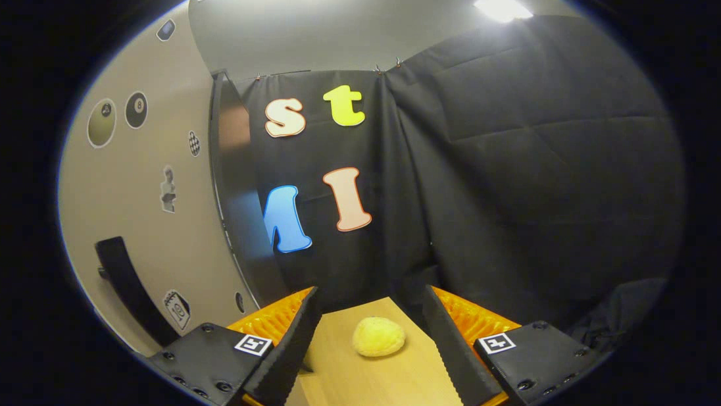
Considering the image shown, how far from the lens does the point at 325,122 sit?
0.958m

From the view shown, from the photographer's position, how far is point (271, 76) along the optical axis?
85.9 cm

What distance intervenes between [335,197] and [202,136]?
0.687 m

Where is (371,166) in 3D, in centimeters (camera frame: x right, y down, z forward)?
(5.2, -19.9, 100.8)

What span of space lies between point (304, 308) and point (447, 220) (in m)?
0.791

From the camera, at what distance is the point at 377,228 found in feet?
3.281

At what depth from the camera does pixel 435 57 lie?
742mm

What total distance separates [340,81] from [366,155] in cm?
53.8

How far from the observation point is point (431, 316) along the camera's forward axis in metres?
0.114

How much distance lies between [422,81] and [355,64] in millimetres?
512

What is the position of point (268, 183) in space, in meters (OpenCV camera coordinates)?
(-0.392, -0.092, 0.836)

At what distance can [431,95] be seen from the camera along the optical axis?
0.807 metres

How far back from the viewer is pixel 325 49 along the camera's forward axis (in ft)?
3.235

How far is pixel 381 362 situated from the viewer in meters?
0.470

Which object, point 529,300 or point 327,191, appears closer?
point 529,300

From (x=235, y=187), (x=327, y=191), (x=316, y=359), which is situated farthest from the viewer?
(x=327, y=191)

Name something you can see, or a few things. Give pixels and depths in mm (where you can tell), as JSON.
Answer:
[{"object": "wooden table", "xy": [370, 383]}, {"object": "yellow fuzzy ball", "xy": [378, 337], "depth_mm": 496}, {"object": "door", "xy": [146, 225]}]

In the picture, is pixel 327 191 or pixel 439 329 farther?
pixel 327 191
